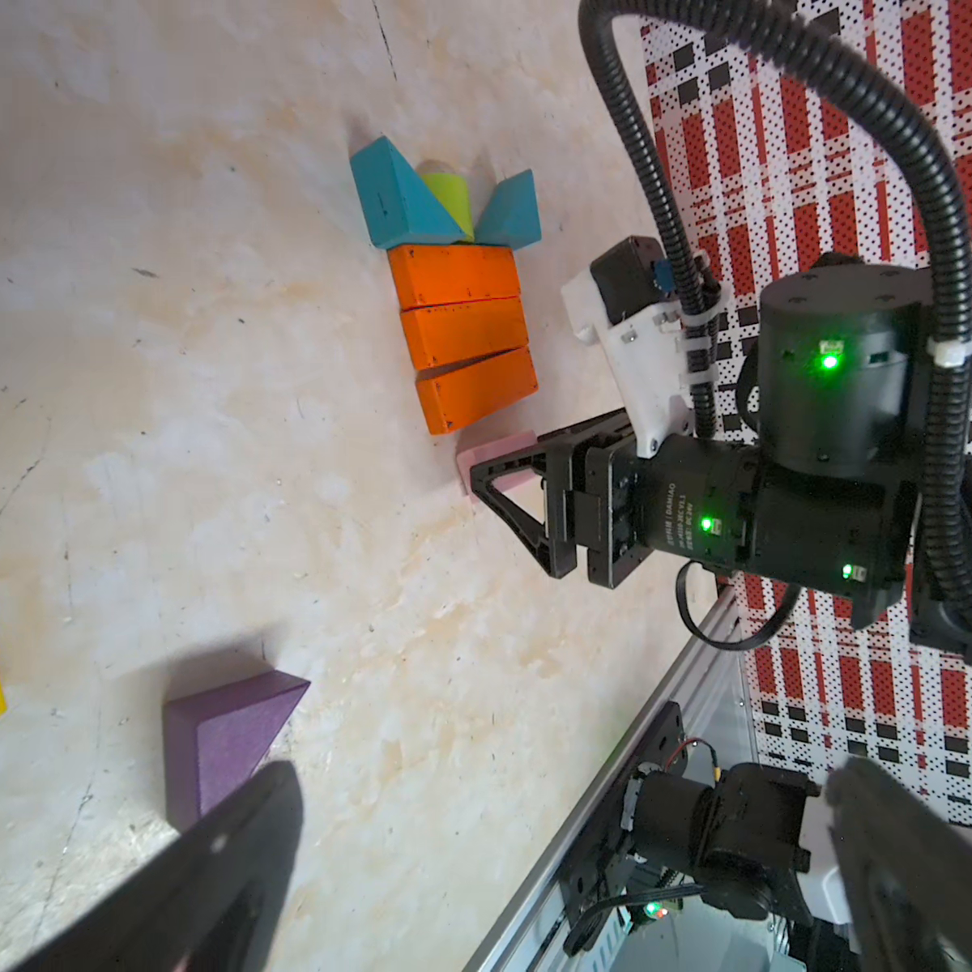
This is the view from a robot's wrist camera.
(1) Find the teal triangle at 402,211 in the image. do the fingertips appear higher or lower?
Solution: lower
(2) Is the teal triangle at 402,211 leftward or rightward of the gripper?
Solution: left
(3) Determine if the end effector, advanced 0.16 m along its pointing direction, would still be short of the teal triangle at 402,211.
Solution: yes
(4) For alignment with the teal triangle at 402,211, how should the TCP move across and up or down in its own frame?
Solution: 0.077 m left / 0.078 m up
